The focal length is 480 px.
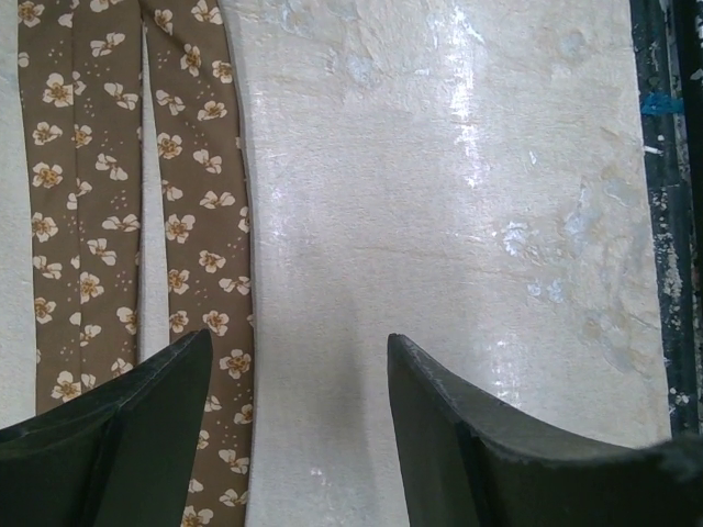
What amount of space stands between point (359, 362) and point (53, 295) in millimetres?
121

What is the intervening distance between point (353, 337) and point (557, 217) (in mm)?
91

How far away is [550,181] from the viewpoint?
0.186 m

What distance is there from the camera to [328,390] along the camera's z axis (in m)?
0.182

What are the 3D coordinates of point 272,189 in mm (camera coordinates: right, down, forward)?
(-30, -28, 180)

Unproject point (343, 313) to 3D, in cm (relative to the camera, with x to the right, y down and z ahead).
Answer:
(-0.4, 1.9, 18.2)

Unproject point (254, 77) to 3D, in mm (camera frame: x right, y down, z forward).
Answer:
(-37, -71, 179)

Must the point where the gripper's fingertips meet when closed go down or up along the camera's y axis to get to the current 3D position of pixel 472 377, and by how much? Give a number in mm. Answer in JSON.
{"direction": "down", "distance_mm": 19}

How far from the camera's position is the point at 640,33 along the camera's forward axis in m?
0.187

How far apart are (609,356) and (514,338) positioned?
0.037 m

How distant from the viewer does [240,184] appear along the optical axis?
0.171m

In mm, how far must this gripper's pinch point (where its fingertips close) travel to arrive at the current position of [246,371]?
40

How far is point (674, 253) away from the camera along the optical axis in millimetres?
189

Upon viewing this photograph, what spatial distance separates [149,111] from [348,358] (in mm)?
122

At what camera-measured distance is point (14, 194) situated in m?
0.175

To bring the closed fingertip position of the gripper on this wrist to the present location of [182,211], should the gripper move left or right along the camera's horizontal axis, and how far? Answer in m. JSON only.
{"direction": "left", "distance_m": 0.047}

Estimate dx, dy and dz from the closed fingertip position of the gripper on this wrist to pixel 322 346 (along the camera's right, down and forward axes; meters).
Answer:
(0.005, 0.007, 0.035)

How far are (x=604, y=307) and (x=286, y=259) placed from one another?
12.4 cm

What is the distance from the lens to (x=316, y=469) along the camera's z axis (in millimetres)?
183

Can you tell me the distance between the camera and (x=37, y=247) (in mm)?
173

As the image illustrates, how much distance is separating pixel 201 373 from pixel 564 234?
14.1 centimetres

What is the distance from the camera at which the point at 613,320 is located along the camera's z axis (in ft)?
0.616
